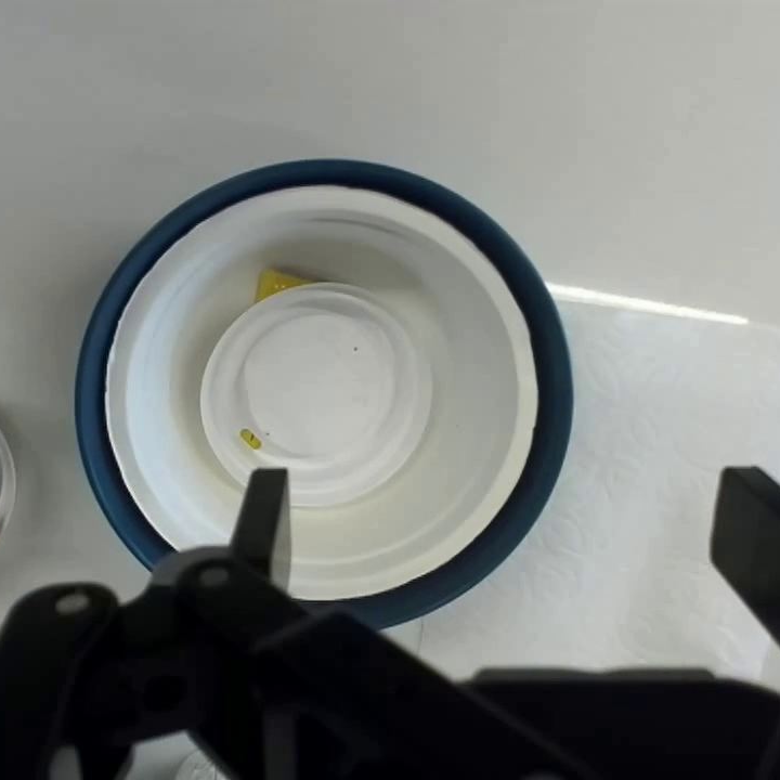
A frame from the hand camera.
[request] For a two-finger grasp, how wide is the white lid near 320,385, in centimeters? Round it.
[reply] About 9 centimeters, judging by the image.
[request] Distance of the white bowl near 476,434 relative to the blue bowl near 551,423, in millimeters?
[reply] Somewhere around 32 millimeters.
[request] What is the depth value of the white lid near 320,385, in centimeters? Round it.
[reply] The depth is 34 centimeters.
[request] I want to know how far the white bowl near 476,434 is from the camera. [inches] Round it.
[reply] 12 inches or so.
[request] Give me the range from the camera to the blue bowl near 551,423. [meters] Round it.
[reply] I'd say 0.30 meters.
